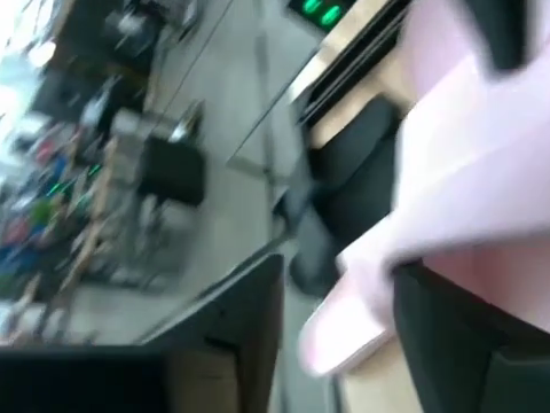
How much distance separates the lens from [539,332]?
60 mm

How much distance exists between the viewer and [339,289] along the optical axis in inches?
16.82

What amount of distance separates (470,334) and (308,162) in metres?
0.437

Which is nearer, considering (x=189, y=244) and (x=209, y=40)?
(x=189, y=244)

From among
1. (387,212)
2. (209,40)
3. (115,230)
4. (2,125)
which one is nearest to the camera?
(387,212)

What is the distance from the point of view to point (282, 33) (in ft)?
10.678

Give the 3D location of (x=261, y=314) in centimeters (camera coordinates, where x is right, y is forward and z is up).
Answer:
(-0.2, 7.2, -2.1)

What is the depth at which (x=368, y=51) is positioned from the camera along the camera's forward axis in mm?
596

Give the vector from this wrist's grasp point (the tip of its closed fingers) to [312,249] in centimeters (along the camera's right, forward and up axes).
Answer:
(2.5, 33.3, -3.1)

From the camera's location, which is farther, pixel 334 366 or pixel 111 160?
pixel 111 160

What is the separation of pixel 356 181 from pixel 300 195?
7.9cm

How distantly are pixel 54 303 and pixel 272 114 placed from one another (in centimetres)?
279.1

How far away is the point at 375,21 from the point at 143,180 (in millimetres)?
3139

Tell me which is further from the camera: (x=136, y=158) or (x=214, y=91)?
(x=214, y=91)

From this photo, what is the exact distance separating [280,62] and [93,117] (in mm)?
2172

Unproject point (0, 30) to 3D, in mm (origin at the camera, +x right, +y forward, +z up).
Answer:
(-2739, 3982, 1766)

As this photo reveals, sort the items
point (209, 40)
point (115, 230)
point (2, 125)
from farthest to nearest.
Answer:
point (209, 40)
point (2, 125)
point (115, 230)

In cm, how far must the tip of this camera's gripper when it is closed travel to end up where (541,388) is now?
6.5

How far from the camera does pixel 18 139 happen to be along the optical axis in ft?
12.743

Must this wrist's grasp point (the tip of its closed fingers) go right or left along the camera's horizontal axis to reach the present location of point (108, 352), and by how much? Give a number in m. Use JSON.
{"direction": "left", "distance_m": 0.037}

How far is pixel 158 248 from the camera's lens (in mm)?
3676

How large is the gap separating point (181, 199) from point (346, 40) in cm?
320.2

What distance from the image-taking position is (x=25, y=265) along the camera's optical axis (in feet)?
12.106

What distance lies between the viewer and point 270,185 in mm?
2680

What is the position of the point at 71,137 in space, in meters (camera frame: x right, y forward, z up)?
(-2.063, 3.976, 0.708)

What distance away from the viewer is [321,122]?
2.244ft

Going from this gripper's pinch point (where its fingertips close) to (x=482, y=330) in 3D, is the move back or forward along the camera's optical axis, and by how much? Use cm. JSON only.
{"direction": "back", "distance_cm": 4.7}
